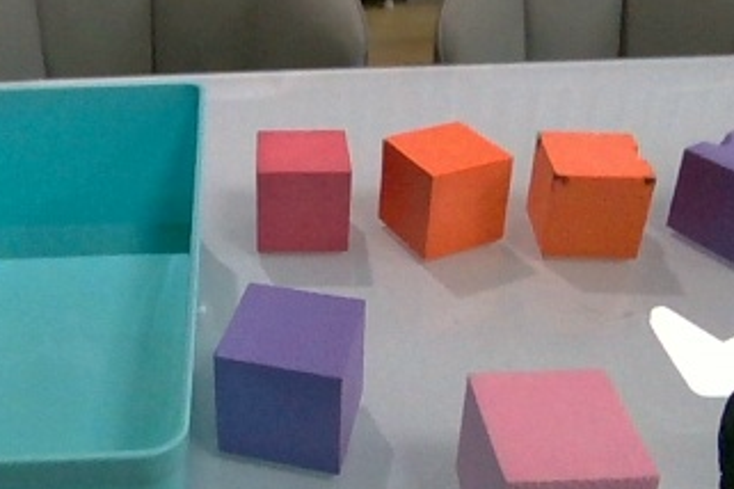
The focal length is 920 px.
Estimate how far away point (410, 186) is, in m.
0.57
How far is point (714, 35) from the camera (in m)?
1.01
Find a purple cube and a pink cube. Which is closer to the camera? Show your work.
Purple cube: at (289, 355), depth ≈ 40.1 cm
Pink cube: at (556, 471), depth ≈ 34.0 cm
Comparison: 34.0 < 40.1
Closer to the camera: pink cube
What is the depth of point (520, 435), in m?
0.36
